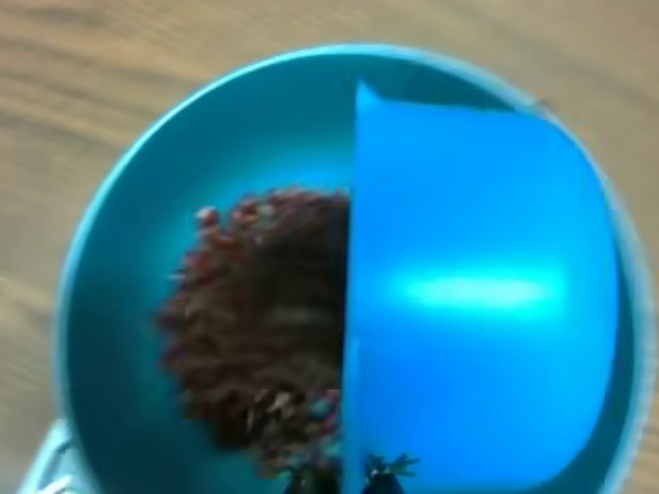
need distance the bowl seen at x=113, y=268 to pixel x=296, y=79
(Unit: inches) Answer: 3.0
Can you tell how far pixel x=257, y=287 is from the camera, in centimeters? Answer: 21.0
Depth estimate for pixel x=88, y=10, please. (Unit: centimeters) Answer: 27.1
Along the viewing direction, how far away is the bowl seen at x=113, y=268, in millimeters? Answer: 176
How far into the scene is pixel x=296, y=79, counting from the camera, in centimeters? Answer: 18.2
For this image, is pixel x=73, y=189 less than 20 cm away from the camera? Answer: No
